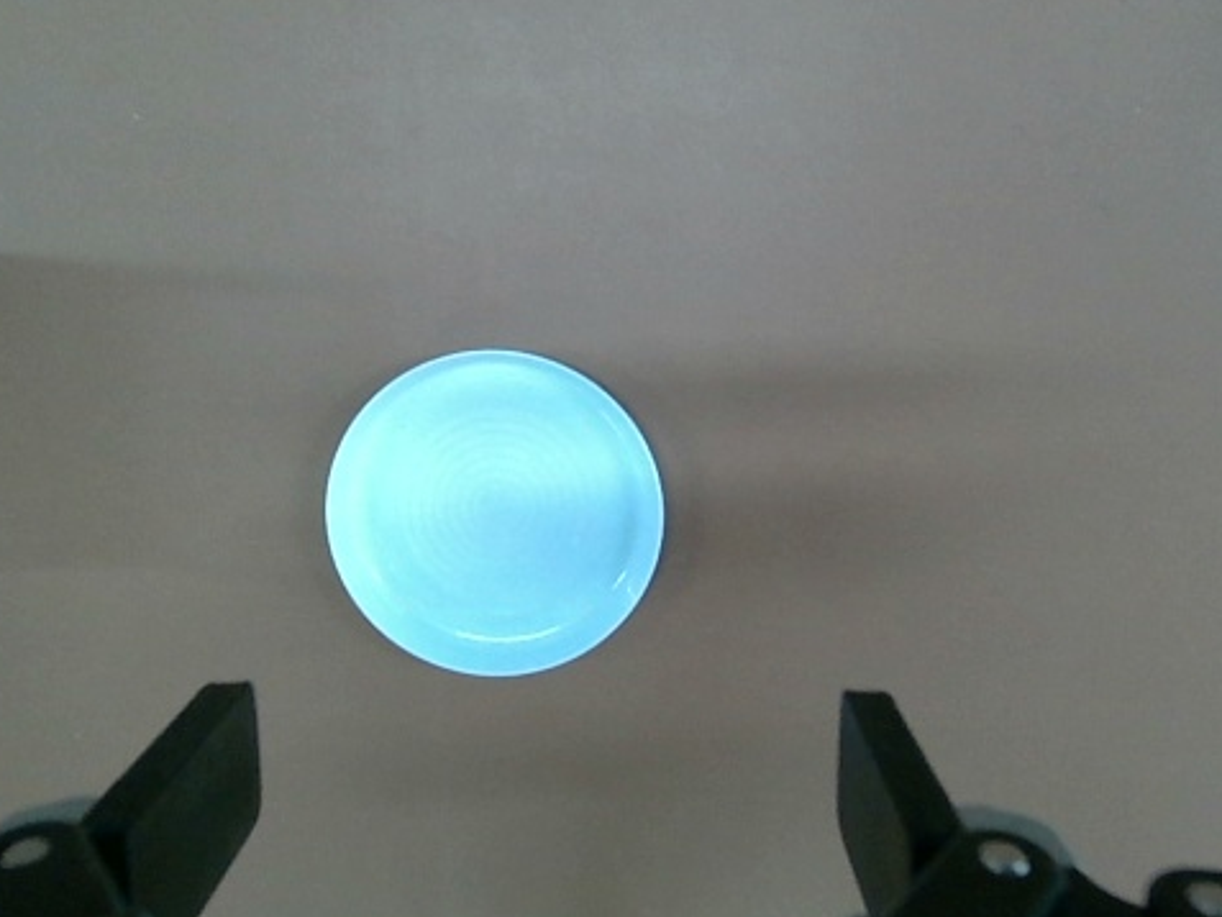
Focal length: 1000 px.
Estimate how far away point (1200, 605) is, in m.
0.569
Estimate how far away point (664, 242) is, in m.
0.541
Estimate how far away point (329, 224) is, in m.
0.541
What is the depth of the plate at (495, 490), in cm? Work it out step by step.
Real size ≈ 18.7 cm
Edge pixels: (326, 513), (662, 513)
Size in pixels = 662 - 326 = 336 px
Distance = focal length · real size / size in pixels = 1000 · 18.7 / 336 = 55.7 cm
